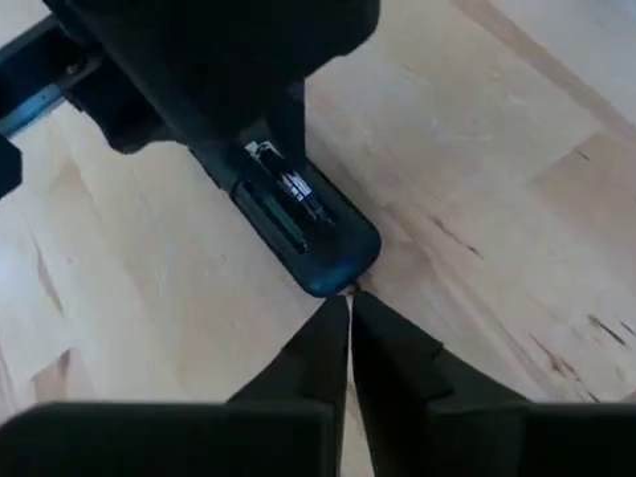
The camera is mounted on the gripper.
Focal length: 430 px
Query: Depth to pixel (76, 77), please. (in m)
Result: 0.116 m.
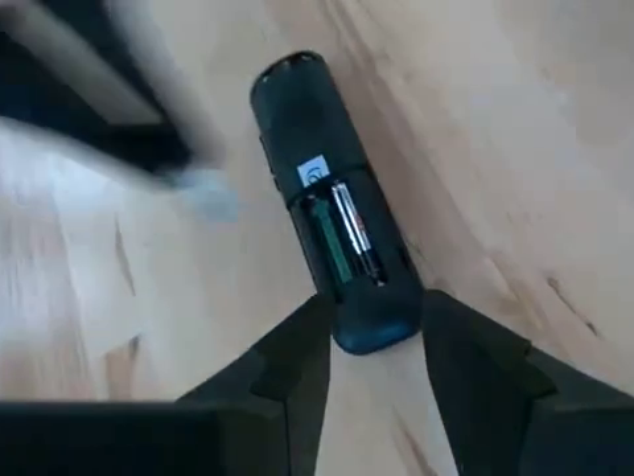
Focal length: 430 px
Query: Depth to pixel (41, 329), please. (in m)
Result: 0.261 m.
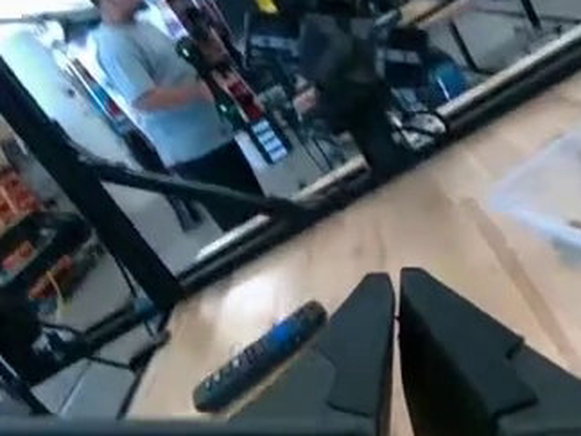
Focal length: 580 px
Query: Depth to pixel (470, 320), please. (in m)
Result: 0.081 m.
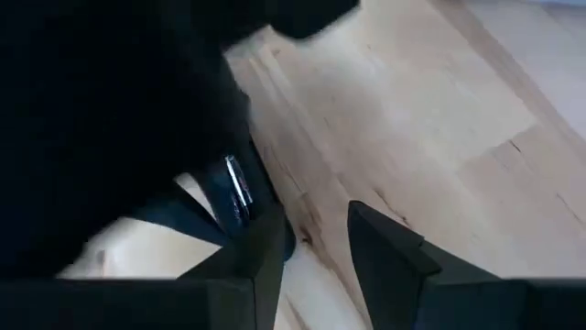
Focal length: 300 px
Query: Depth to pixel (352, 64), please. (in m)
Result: 0.172 m.
